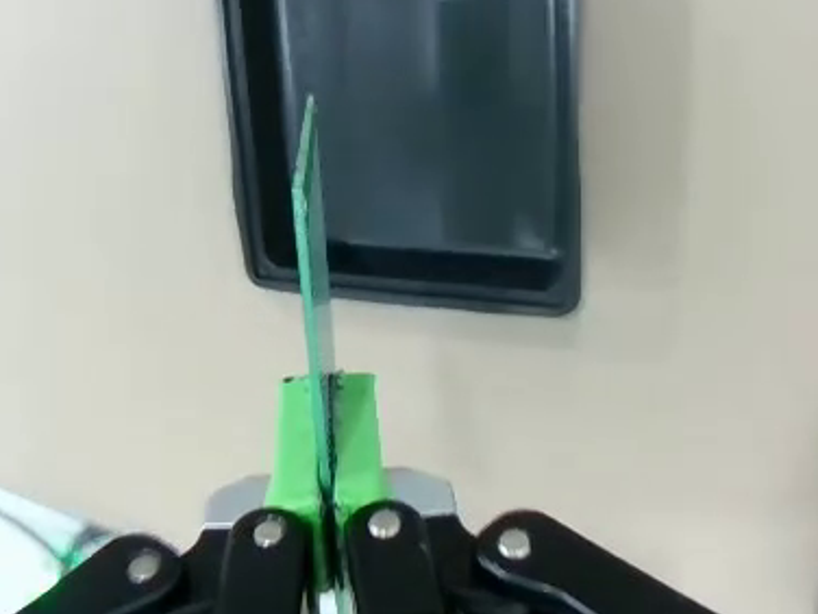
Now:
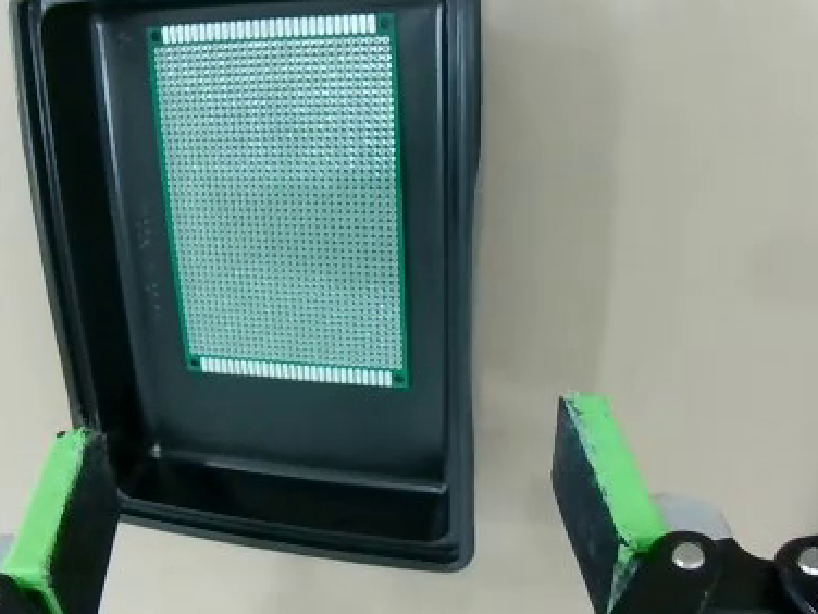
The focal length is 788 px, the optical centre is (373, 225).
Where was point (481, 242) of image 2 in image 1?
[584, 26]
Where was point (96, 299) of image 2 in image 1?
[259, 85]
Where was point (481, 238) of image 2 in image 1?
[584, 22]
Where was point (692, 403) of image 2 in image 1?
[766, 173]
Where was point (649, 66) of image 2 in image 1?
out of view
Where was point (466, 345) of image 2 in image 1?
[574, 92]
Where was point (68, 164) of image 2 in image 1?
out of view
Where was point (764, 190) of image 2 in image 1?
out of view
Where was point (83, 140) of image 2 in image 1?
out of view
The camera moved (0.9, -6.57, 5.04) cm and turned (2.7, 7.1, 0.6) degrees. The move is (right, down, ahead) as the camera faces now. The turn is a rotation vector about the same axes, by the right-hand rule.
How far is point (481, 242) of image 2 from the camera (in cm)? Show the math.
Match in image 1: (584, 26)
Lens distortion: too large to triangulate
Estimated depth ≈ 23.7 cm
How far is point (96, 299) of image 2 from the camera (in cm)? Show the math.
Match in image 1: (259, 85)
Lens distortion: too large to triangulate
Estimated depth ≈ 25.4 cm
